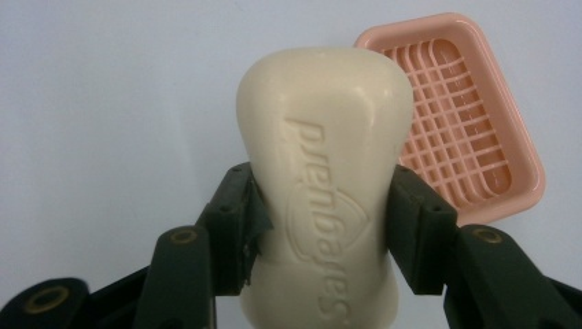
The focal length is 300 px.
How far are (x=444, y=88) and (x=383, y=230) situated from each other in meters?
0.133

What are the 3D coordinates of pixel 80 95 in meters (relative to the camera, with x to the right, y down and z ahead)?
(-0.122, -0.040, 0.171)

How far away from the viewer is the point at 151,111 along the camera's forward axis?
0.574 feet

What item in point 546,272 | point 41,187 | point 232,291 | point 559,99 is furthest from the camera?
point 559,99

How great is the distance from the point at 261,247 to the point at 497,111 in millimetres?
166

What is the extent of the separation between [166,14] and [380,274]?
19.3cm

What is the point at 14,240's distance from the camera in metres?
0.155

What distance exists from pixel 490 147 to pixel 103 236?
225 millimetres

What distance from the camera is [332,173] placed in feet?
0.266

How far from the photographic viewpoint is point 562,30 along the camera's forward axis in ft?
0.734

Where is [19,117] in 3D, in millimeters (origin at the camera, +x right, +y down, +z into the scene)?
(-151, -26, 165)

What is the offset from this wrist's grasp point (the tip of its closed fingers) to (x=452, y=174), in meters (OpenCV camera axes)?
(0.085, 0.000, 0.059)

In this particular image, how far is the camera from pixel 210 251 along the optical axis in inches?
2.72

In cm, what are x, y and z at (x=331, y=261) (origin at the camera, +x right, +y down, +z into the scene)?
(1.1, 2.7, 8.3)

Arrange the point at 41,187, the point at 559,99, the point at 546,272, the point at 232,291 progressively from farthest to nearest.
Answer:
the point at 559,99 > the point at 546,272 > the point at 41,187 > the point at 232,291

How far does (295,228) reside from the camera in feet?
0.272

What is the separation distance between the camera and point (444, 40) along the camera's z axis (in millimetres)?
184

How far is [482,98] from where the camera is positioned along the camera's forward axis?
17.8 centimetres

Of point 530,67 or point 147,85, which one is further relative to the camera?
point 530,67

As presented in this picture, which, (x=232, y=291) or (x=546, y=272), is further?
(x=546, y=272)

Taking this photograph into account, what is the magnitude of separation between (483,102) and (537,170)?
0.048 m

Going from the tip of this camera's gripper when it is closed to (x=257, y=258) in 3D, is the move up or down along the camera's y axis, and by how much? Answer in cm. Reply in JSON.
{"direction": "down", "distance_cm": 2.2}

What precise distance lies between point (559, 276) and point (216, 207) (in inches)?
9.05

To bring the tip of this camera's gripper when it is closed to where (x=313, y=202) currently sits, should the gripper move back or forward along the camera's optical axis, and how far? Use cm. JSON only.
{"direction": "back", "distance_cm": 3.0}

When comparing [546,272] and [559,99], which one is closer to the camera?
[546,272]

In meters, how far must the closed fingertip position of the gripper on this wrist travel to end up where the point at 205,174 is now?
0.084

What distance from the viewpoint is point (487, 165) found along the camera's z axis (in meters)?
0.173
